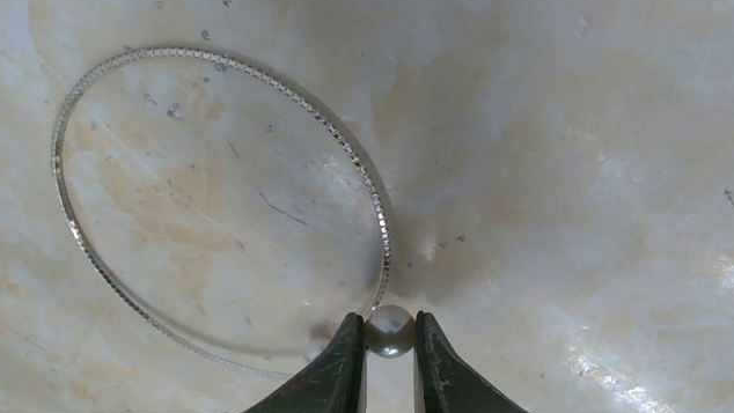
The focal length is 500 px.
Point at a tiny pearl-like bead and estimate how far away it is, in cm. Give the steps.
Pixel: (389, 334)
Endpoints: (390, 304), (390, 358)
Span in pixels = 358 − 304 = 54 px
Actual span ≈ 1.5 cm
Distance from the camera = focal length × actual span ÷ span in pixels = 500 × 1.5 ÷ 54 = 13.9 cm
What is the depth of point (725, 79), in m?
0.104
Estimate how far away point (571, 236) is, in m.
0.133
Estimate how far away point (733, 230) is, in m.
0.123
